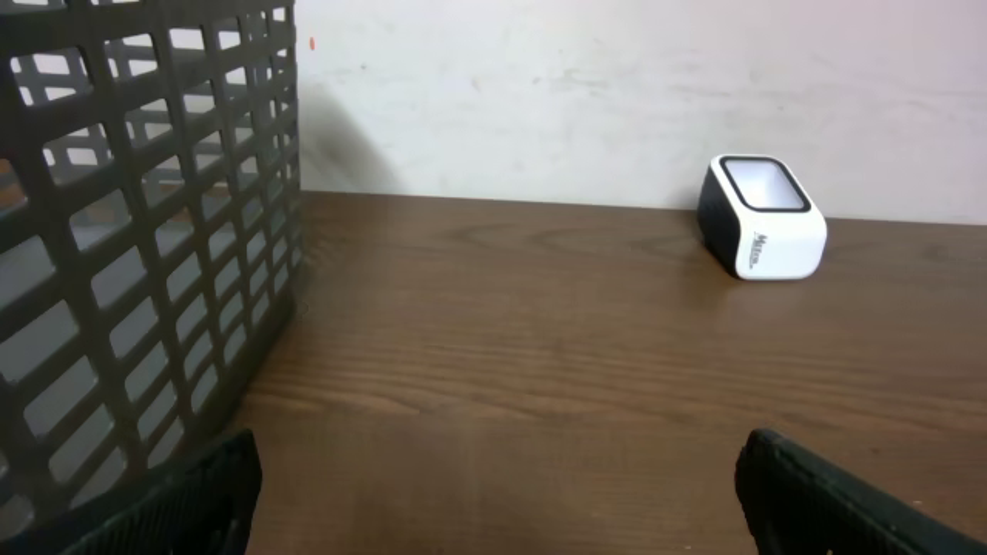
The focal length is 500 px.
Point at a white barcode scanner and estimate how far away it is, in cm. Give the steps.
Position in the image: (762, 224)
Edges: (697, 217), (822, 217)
Apparent size = 822 − 697 = 125 px
Actual size ≈ 11.9 cm
Depth = focal length × actual size ÷ apparent size = 500 × 11.9 ÷ 125 = 47.6 cm
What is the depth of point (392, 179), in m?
0.61
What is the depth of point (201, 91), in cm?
22.9
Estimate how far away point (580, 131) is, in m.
0.58
